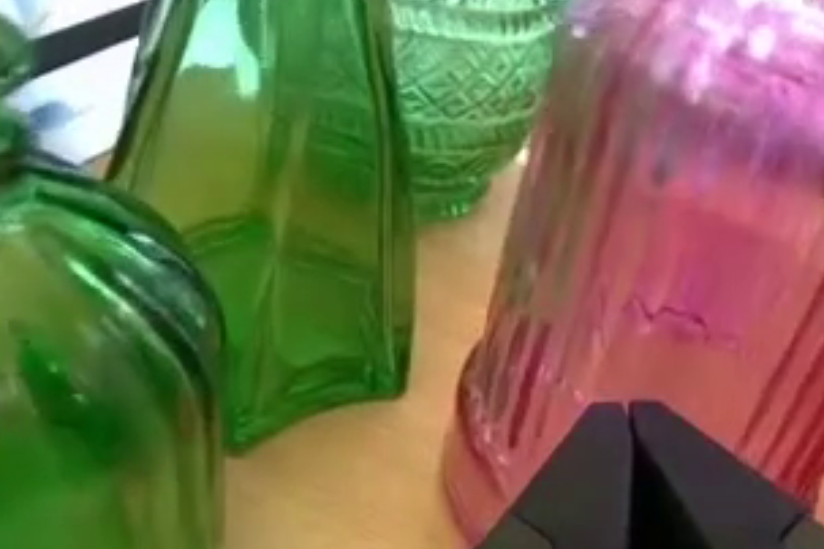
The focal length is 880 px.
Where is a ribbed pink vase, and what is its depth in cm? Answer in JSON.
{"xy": [781, 129], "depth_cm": 9.8}
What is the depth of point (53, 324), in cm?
9.2
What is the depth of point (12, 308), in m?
0.088
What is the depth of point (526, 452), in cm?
13.4
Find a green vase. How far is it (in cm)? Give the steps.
Position in the image: (262, 153)
Endpoints: (127, 123), (396, 102)
Span in the image = √((396 − 127)² + (123 − 102)²) = 270 px
True span ≈ 4.0 cm
Distance from the camera = focal length × true span ÷ span in the image = 880 × 4.0 ÷ 270 = 13.0 cm
